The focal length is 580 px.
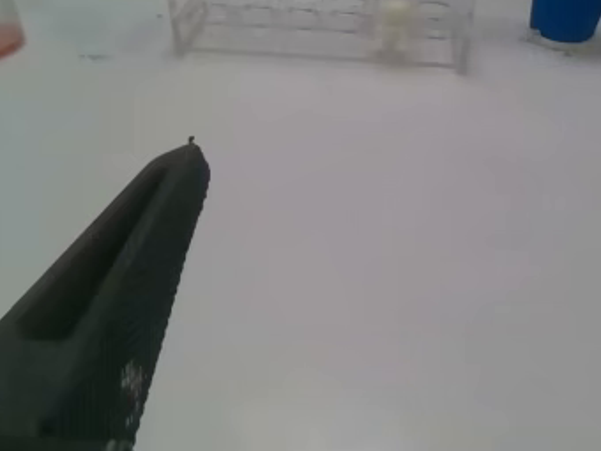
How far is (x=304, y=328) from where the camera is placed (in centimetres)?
27.7

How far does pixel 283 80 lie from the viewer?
44.5 centimetres

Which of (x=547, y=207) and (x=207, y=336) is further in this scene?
(x=547, y=207)

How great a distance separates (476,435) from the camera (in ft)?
0.763

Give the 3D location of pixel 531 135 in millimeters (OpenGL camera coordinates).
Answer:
(163, 64, -386)

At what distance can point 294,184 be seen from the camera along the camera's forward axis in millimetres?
355

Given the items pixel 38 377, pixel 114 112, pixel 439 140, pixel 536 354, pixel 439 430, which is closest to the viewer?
pixel 38 377

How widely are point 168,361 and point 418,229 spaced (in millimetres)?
148

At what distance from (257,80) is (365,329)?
9.60 inches

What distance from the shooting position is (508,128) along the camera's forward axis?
0.392 metres

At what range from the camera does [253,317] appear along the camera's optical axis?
28.3 centimetres

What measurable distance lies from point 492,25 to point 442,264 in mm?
318

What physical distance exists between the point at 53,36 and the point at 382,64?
279mm

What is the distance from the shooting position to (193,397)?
0.254 m

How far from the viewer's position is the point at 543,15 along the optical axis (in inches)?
18.60

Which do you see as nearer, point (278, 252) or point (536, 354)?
point (536, 354)

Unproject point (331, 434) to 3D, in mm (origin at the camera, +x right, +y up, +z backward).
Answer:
(13, -85, -238)

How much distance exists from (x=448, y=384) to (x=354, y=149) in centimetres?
17.9

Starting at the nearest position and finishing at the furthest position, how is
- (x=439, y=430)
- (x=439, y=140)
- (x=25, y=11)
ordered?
(x=439, y=430), (x=439, y=140), (x=25, y=11)

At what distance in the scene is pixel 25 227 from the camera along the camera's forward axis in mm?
335

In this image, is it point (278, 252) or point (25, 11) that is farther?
point (25, 11)

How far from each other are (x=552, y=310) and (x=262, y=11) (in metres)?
0.345

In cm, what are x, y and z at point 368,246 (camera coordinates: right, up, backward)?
(3.8, -1.1, -31.4)
